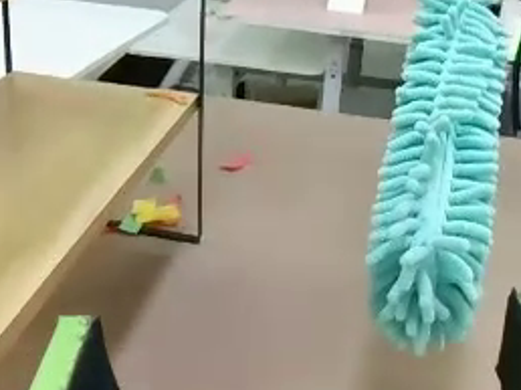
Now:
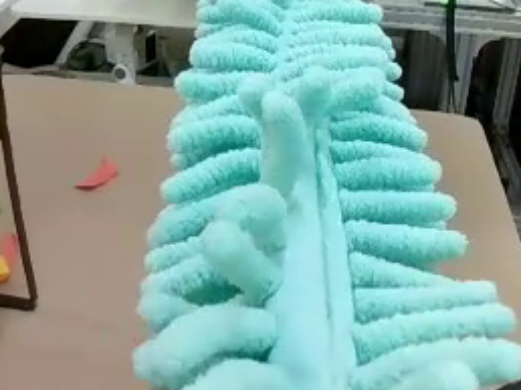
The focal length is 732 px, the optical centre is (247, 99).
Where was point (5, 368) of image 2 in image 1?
[182, 278]
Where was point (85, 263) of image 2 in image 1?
[235, 217]
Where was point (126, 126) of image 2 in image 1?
[256, 130]
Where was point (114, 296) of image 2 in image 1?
[259, 238]
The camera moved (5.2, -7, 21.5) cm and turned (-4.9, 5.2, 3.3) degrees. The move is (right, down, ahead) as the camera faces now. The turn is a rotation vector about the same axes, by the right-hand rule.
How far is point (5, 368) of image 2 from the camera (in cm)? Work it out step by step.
In image 1: (182, 278)
Lens distortion: too large to triangulate
Depth by eye: about 46.3 cm
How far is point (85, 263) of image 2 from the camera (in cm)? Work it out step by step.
In image 1: (235, 217)
Lens distortion: too large to triangulate
Depth by eye: about 57.3 cm
